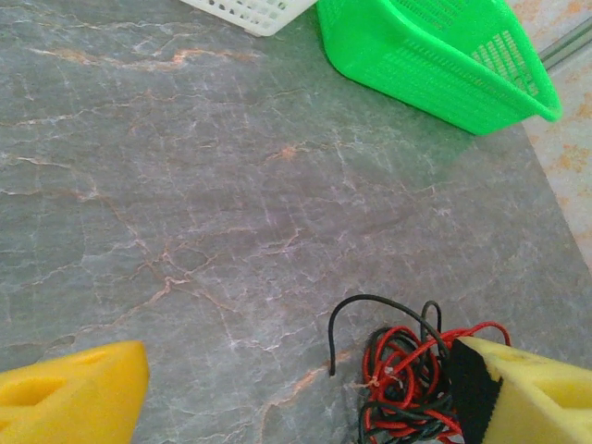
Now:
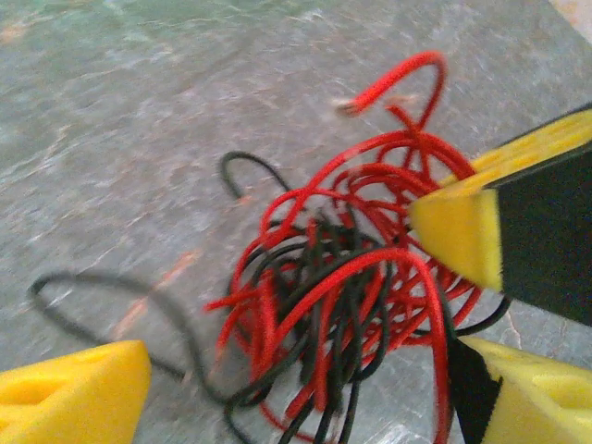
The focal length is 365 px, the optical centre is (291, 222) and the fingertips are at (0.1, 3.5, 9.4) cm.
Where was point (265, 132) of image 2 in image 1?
[402, 286]
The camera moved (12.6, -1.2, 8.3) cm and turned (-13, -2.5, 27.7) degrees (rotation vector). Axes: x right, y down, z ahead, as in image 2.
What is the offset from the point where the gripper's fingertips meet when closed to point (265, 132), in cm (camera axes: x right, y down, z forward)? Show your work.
In image 1: (402, 286)
Lens distortion: small
With the camera's turn undone = (402, 286) rotated by (13, 2.5, -27.7) degrees = (417, 142)
Shift in x = 417 - 265 = 152 px
Pixels from centre = 417 - 291 = 126 px
Depth = (focal length * move right - pixels from centre * move ahead) / shift = (365 * 12.6 - 126 * 8.3) / 152 = (4599 - 1045.8) / 152 = 3553.2 / 152 = 23.4 cm
Right of the camera = (x - centre x) * depth / focal length = (265 - 291) * 23.4 / 365 = -1.7 cm
Down from the camera = (y - centre y) * depth / focal length = (132 - 222) * 23.4 / 365 = -5.8 cm
From the fingertips = (right, down, depth) - fingertips = (-1.7, -5.8, 23.4) - (0.1, 3.5, 9.4) = (-1.8, -9.3, 14.0) cm
Between the fingers? no
